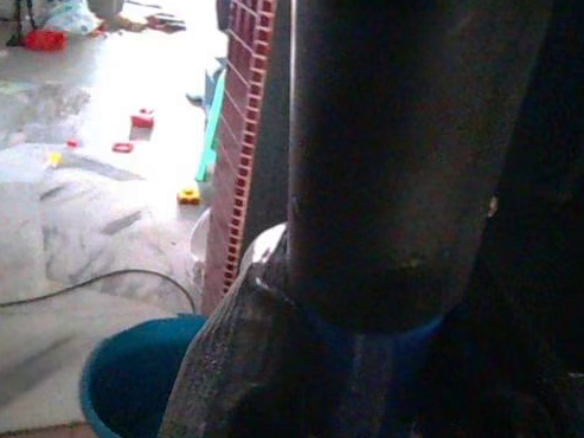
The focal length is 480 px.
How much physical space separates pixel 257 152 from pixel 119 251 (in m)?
0.782

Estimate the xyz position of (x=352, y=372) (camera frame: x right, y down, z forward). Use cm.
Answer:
(0.8, 2.1, 6.7)

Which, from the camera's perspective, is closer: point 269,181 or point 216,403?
point 216,403

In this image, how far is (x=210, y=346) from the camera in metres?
0.063

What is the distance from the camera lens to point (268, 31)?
65.2 cm

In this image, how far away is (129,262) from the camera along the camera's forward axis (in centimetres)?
134.2

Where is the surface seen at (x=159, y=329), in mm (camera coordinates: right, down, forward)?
(-232, 194, 860)

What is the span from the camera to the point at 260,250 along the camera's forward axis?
0.240 feet

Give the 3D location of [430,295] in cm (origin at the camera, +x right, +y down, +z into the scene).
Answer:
(1.8, 1.0, 6.1)

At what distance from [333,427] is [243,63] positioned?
71.6cm

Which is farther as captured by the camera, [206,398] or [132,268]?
[132,268]

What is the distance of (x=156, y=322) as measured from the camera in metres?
0.853

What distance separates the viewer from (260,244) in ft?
0.246

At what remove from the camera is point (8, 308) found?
114.4 cm

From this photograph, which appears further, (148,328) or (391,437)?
(148,328)

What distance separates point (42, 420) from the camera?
93.0cm

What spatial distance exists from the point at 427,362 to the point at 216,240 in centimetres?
90.3

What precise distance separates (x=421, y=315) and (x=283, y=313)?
0.71 inches

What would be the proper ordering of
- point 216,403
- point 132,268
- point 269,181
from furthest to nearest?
point 132,268 → point 269,181 → point 216,403

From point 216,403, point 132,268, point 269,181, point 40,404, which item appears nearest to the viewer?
point 216,403

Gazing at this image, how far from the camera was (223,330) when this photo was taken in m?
0.064

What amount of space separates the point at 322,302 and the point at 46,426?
1043 millimetres
